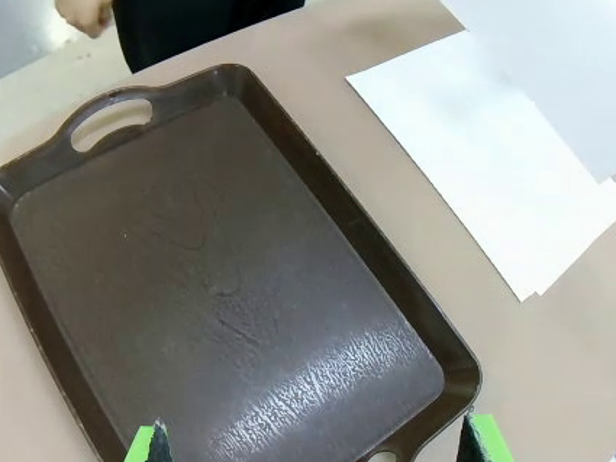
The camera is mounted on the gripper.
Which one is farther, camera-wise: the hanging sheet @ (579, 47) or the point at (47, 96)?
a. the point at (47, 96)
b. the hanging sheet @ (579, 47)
a.

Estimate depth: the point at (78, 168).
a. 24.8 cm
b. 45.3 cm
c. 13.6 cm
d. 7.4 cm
b.

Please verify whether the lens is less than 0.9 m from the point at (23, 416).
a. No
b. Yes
b.

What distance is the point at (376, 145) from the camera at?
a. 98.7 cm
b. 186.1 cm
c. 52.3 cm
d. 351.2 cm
c.

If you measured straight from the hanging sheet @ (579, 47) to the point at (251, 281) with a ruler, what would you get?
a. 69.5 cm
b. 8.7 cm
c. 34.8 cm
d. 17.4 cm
c.

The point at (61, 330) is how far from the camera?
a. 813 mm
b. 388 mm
b.

